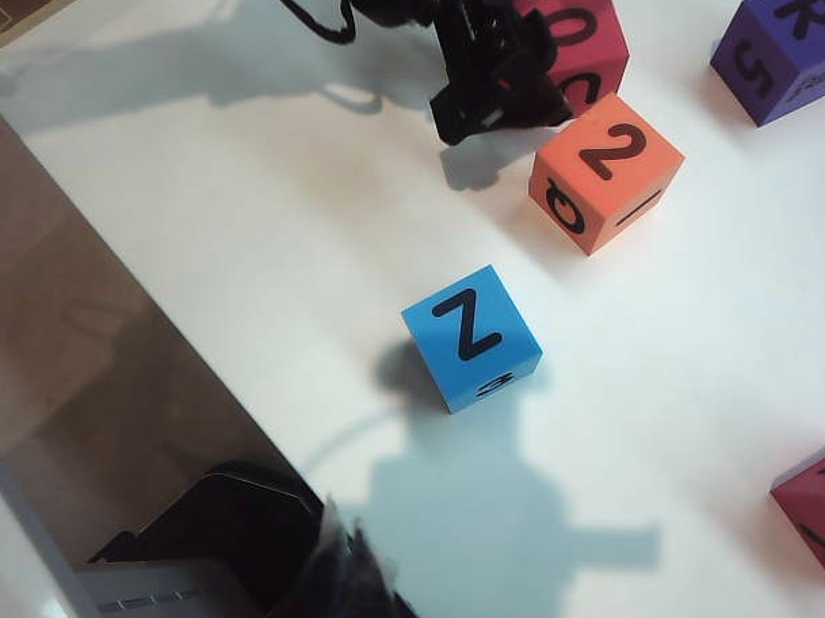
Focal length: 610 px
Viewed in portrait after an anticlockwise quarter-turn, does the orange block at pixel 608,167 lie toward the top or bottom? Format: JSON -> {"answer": "top"}
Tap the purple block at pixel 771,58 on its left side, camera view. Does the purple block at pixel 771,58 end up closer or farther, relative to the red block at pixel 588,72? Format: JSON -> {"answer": "farther"}
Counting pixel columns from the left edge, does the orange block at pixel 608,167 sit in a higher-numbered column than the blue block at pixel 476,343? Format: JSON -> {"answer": "yes"}
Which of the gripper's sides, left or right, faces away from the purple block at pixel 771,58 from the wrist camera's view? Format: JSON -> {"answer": "left"}
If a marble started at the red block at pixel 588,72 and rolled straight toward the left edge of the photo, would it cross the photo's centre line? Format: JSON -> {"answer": "yes"}
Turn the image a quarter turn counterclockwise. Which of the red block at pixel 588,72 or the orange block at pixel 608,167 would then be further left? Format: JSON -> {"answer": "the red block"}
